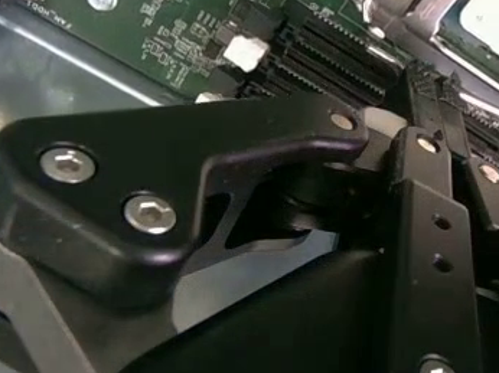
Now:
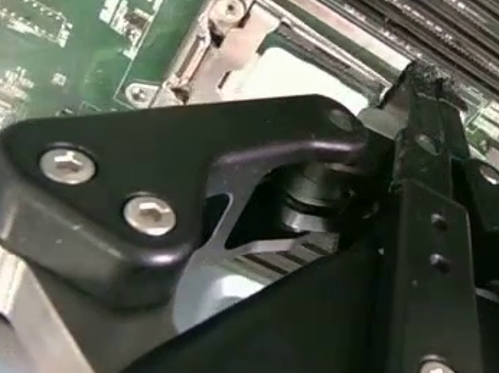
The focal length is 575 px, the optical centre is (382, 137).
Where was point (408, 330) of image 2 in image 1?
on the gripper
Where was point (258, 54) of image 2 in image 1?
out of view
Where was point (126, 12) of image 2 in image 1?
out of view
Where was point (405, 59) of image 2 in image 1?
out of view
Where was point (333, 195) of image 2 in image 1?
moved
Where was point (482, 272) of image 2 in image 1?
on the gripper
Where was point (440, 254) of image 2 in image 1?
on the gripper
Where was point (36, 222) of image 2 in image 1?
on the gripper
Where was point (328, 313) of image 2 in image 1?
on the gripper
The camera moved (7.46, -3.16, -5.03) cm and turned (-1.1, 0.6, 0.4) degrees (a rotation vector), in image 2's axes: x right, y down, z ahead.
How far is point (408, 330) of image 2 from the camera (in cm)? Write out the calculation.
Same point in image 1: it moves with the camera, so can't triangulate
Estimated depth ≈ 6.8 cm
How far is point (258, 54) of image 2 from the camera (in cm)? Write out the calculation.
Same point in image 1: out of view, so can't triangulate
Estimated depth ≈ 18.2 cm
